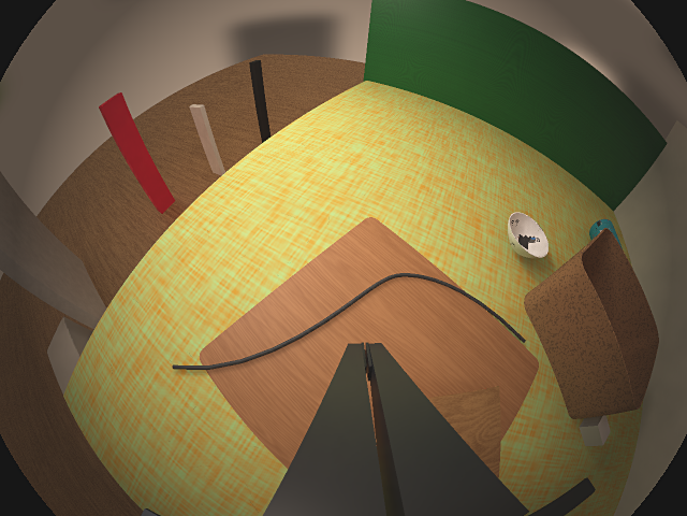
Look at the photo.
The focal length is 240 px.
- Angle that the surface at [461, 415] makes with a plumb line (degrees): 70
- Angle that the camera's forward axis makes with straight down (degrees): 31
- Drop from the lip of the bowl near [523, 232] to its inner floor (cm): 2.9
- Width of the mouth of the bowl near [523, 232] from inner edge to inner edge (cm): 8.6
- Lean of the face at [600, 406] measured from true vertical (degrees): 0
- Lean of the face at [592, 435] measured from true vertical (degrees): 0
